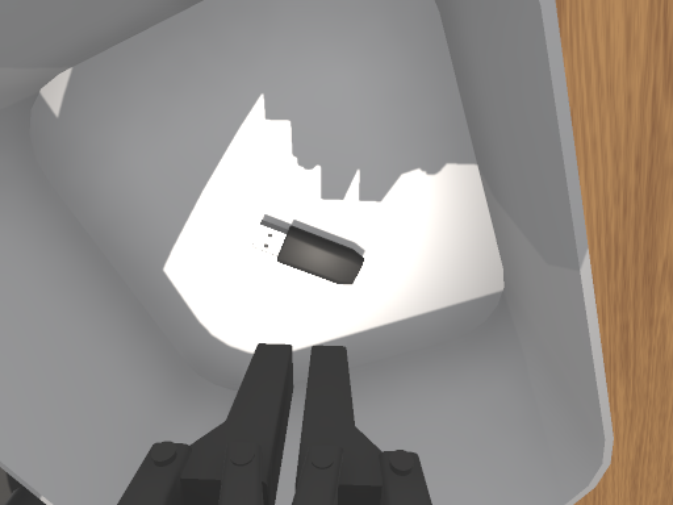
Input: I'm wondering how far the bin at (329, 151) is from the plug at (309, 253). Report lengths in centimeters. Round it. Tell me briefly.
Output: About 4 cm apart.
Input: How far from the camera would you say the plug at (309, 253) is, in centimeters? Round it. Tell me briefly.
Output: 18 cm from the camera.
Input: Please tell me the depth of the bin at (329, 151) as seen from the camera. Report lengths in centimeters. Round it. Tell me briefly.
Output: It's about 16 cm away.
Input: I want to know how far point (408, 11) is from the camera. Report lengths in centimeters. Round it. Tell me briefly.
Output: It's 14 cm away.
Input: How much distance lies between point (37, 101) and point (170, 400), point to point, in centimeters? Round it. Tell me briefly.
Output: I'd say 14 cm.
